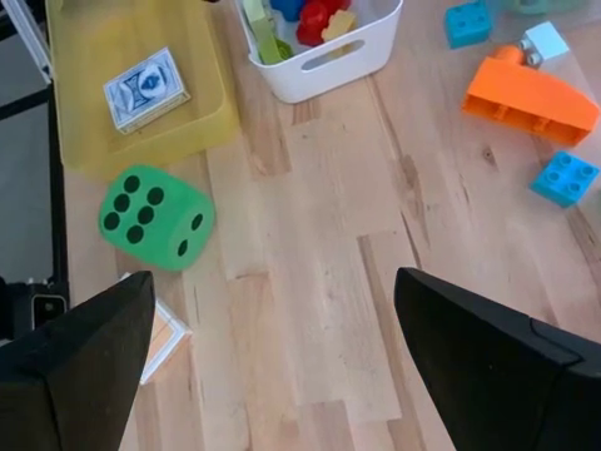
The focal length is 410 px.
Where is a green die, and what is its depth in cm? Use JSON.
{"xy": [157, 212], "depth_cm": 35.5}
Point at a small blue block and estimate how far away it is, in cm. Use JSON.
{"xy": [566, 177], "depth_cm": 31.5}
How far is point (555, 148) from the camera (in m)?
0.34
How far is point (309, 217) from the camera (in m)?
0.39
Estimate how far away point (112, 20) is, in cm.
52.9
